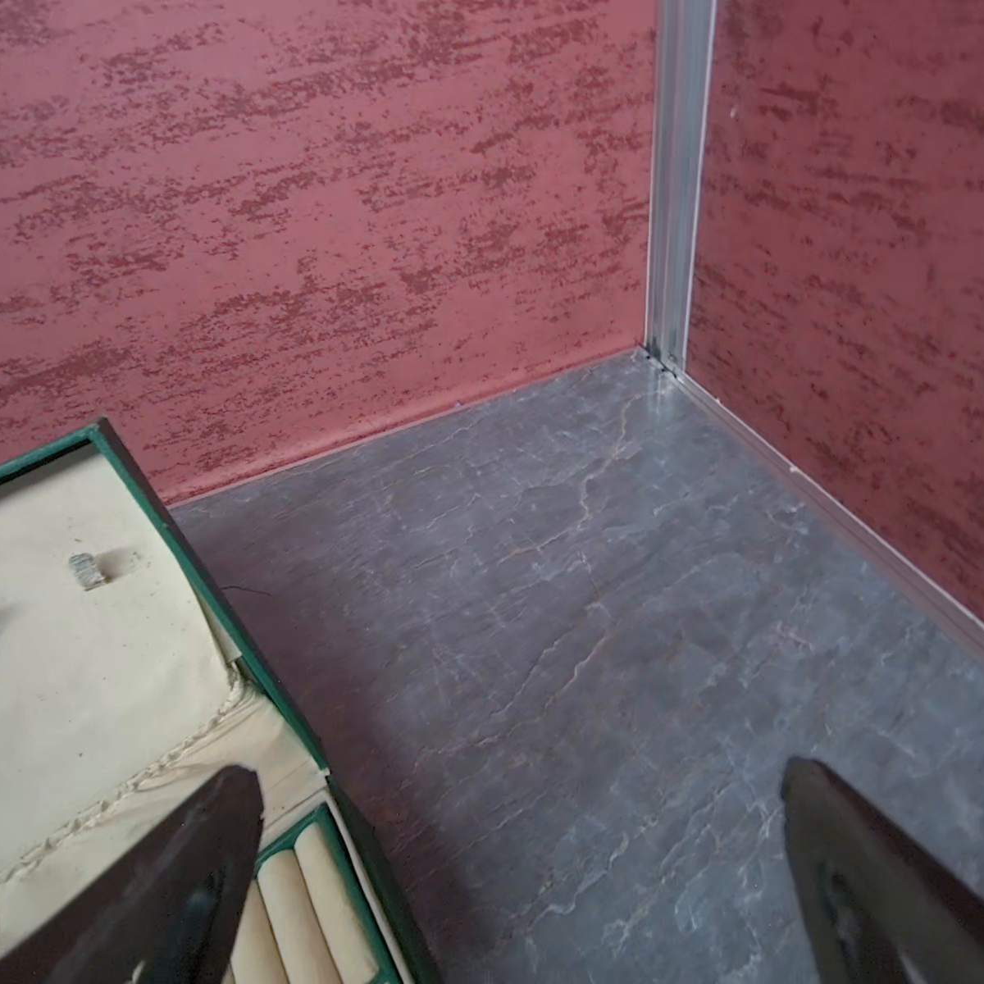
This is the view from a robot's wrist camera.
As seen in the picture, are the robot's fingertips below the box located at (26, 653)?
Yep
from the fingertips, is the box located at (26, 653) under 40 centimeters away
Yep
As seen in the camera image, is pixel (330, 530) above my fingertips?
Yep
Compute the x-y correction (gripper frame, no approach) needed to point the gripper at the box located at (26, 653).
Left by 18.3 centimeters, down by 5.8 centimeters
